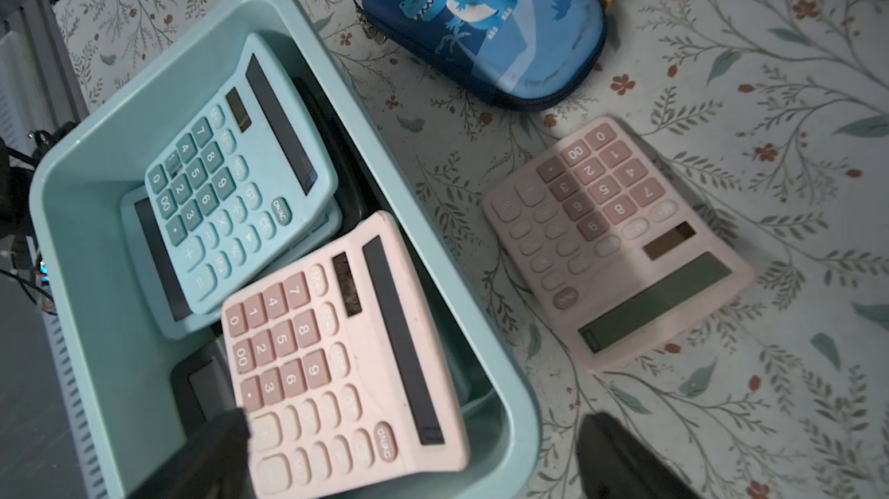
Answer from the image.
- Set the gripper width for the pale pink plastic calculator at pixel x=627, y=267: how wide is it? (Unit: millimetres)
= 120
